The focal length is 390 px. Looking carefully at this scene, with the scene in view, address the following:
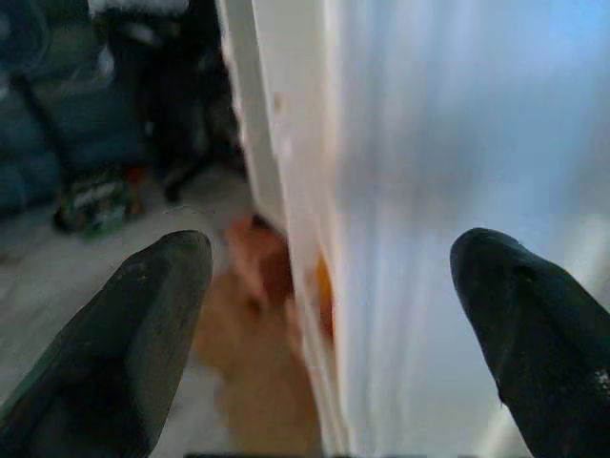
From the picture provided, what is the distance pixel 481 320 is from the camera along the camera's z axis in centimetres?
8.6

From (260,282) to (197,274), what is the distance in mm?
876

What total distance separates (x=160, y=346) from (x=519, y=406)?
68mm

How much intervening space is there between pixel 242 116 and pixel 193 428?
703 millimetres

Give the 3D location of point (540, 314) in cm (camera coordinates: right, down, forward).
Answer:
(4.0, 1.5, 6.6)

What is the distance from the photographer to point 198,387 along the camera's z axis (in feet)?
2.920

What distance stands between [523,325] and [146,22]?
126.9 cm

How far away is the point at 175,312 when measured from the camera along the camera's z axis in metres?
0.077

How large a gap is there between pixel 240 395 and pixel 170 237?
0.873m

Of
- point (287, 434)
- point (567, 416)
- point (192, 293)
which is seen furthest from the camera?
point (287, 434)

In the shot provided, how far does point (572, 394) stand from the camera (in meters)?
0.060

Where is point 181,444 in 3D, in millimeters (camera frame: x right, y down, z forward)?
(-272, 461, 824)

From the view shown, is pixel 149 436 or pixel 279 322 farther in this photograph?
pixel 279 322

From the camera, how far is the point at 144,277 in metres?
0.071

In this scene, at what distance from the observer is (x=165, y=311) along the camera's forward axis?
0.233ft

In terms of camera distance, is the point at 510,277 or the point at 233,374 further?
the point at 233,374

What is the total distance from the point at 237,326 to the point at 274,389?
18.6 cm

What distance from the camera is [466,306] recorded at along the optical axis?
9.5 centimetres

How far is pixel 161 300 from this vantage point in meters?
0.069

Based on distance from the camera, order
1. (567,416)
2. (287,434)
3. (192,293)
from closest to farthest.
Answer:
1. (567,416)
2. (192,293)
3. (287,434)

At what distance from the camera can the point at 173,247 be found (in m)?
0.083

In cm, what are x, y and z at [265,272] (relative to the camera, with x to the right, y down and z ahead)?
(-10.3, 10.3, 94.1)
